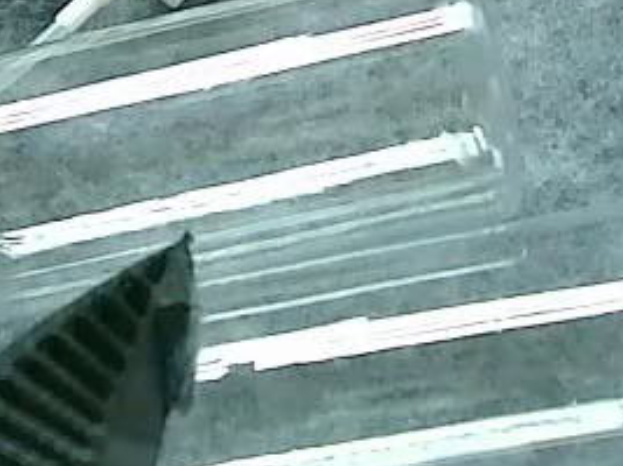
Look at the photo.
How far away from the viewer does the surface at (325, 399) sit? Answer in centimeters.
17.3 cm
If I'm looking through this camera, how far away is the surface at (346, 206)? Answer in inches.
7.0 in
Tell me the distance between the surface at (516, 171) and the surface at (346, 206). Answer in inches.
1.1 in
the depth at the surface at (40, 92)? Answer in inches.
7.3 in
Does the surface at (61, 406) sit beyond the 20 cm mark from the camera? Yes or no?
no
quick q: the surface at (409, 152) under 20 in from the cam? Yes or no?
yes
